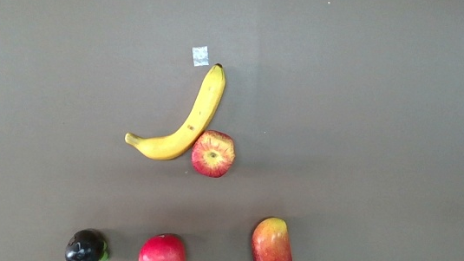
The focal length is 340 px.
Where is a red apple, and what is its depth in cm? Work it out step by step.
Location: (213, 154)
Opposite edges: (204, 175), (222, 132)
Size in pixels = √((222 − 204)² + (175 − 132)²) = 47 px
True size ≈ 6.9 cm
Distance = focal length × true size ÷ size in pixels = 340 × 6.9 ÷ 47 = 49.9 cm
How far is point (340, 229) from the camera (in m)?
0.58
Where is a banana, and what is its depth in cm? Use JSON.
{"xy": [166, 147], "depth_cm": 52.6}
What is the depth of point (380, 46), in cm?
52.5
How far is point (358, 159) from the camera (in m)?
0.56
